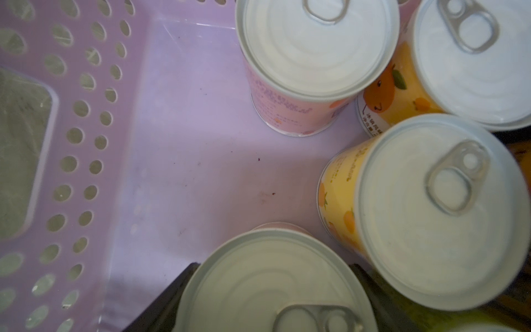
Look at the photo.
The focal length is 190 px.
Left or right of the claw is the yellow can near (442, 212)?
right
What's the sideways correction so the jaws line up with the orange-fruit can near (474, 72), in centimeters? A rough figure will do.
9 centimeters right
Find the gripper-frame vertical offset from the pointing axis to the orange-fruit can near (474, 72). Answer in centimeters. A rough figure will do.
9 centimeters up
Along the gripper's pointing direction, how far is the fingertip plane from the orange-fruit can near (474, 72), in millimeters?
33 millimeters
